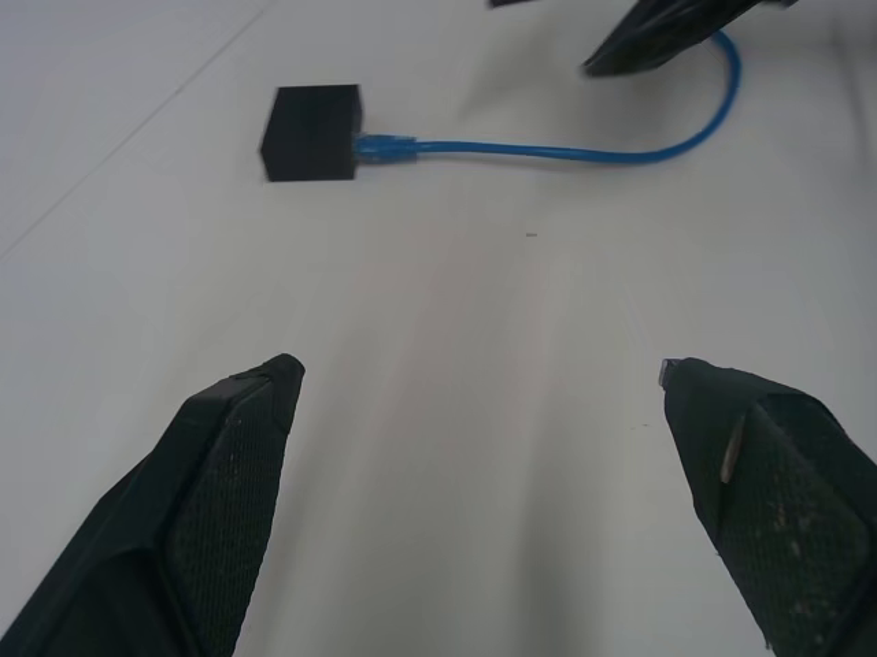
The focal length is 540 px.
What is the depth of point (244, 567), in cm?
7.5
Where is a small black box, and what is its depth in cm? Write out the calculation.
Pixel: (315, 122)
Endpoints: (263, 134), (357, 132)
Apparent size = √((357 - 263)² + (134 - 132)²) = 94 px
Actual size ≈ 4.5 cm
Depth = focal length · actual size / apparent size = 540 · 4.5 / 94 = 25.9 cm
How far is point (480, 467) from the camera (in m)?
0.178
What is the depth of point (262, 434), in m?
0.083
